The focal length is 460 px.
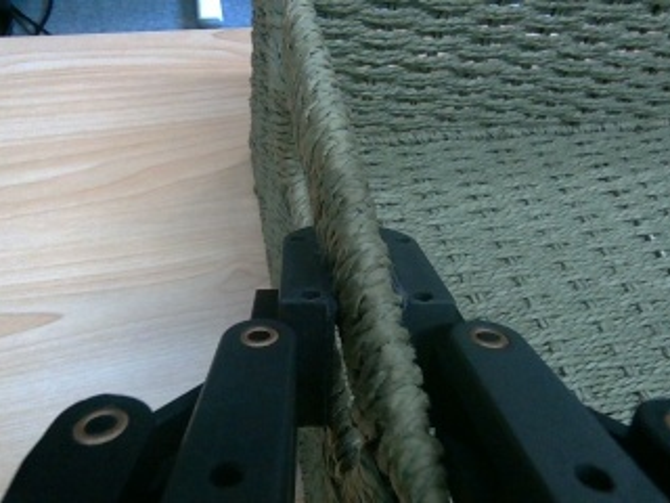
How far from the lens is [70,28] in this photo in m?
1.245

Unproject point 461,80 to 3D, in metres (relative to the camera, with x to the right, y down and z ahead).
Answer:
(0.060, -0.082, 0.223)

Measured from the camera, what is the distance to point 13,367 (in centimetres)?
15.9

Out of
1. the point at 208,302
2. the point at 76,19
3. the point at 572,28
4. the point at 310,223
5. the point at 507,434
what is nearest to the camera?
the point at 507,434

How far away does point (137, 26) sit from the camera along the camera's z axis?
1290mm

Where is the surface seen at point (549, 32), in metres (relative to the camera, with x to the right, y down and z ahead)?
(0.097, -0.100, 0.213)

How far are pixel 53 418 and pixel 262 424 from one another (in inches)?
5.44

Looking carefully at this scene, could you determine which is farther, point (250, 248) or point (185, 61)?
point (185, 61)

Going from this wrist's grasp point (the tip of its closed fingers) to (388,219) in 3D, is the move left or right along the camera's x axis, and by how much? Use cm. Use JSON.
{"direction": "right", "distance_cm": 2.3}

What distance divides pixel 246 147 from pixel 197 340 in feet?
0.365

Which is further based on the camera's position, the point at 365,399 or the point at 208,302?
the point at 208,302

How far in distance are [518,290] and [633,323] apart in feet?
0.160

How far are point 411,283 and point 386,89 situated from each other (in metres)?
0.158

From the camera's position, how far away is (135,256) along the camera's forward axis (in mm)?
193

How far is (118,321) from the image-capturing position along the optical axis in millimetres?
175

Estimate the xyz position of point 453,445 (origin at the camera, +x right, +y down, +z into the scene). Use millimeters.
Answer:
(16, 27, 63)

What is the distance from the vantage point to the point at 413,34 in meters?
0.199

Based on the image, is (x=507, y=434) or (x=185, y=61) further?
(x=185, y=61)

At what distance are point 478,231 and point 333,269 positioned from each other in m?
0.144

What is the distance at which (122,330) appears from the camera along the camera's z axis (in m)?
0.173

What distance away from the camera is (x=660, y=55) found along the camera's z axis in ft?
0.783

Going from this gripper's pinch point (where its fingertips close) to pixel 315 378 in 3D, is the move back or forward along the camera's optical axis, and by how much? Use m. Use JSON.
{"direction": "back", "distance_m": 0.033}

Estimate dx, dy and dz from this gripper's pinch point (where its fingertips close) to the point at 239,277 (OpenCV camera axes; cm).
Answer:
(-4.3, 0.4, 8.0)

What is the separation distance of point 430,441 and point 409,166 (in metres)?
0.185

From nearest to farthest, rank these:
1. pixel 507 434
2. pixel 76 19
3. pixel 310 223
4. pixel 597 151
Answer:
1. pixel 507 434
2. pixel 310 223
3. pixel 597 151
4. pixel 76 19

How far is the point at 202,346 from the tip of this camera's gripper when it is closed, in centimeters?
8.6

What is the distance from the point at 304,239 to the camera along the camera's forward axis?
102 mm
